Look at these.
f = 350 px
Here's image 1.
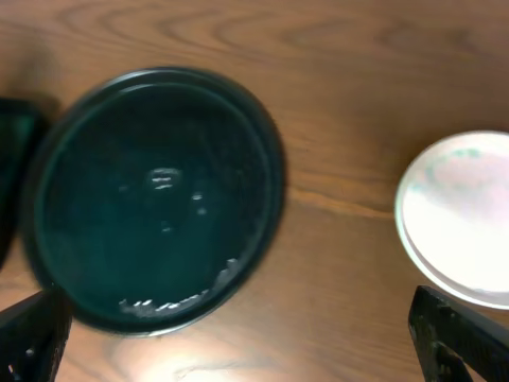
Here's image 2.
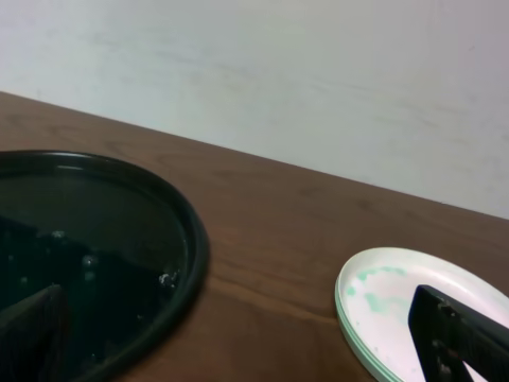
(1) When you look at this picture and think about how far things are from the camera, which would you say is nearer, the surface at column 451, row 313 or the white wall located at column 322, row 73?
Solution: surface at column 451, row 313
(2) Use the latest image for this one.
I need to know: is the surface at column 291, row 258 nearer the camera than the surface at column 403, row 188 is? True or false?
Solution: True
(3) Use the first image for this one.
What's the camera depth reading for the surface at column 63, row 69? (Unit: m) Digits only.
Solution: 0.532
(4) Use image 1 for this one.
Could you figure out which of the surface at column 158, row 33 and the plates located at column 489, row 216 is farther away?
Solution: surface at column 158, row 33
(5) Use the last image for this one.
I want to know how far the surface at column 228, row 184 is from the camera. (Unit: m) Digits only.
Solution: 0.513
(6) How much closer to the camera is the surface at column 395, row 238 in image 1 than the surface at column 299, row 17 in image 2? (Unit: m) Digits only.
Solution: 0.119
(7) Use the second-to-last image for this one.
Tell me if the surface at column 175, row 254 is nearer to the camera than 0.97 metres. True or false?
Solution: True
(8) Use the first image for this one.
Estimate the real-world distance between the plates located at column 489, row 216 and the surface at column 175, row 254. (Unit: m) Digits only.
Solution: 0.357
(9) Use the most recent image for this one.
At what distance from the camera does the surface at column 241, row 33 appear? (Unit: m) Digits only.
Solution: 0.540
